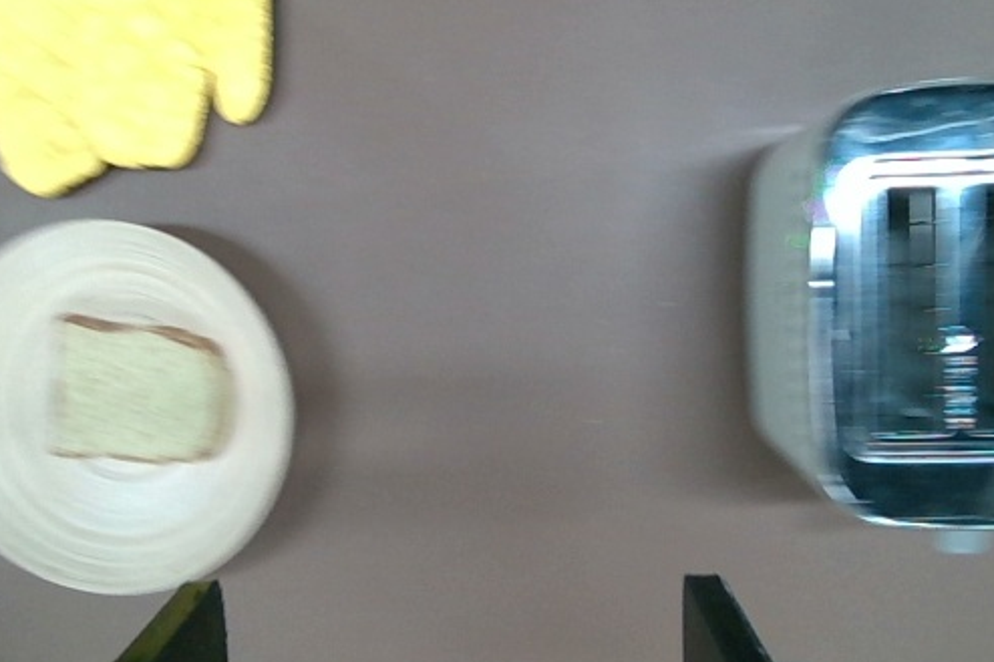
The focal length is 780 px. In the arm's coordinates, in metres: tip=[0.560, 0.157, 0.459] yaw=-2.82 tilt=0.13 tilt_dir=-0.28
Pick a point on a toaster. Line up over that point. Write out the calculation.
Toaster: at (928, 256)
Going straight down, the gripper lands at: (549, 358)
Gap right in the image ≈ 0.223 m
Gap up in the image ≈ 0.074 m
Image right, in the arm's axes = (cos(yaw), sin(yaw)) = (cos(-2.82), sin(-2.82)) = (-0.949, -0.316)
Image up, in the arm's axes = (-sin(yaw), cos(yaw)) = (0.316, -0.949)
Move = gap right * image right + gap up * image up = 0.223 * (-0.949, -0.316) + 0.074 * (0.316, -0.949) = (-0.188, -0.141) m
New position = tip + move = (0.560, 0.157) + (-0.188, -0.141) = (0.372, 0.016) m
Distance to move = sqrt((-0.188)^2 + (-0.141)^2) = 0.235 m
Already lined up (within 0.02 m)? 0.235 >= 0.02, so no
